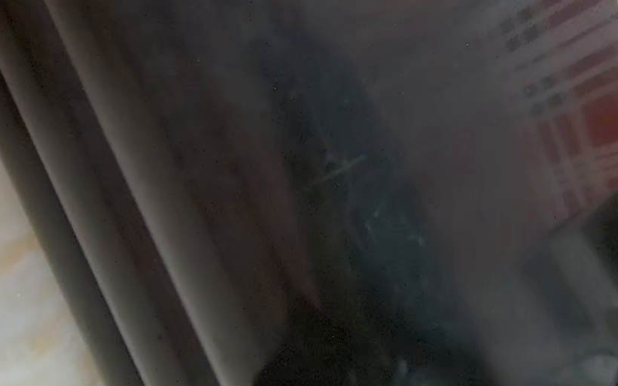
- relative depth pixel 335,11 wrt pixel 332,351 (inches): 0.9
- relative depth pixel 491,175 wrt pixel 508,354 (inches): 0.8
- pixel 520,156 z-depth (inches): 4.8
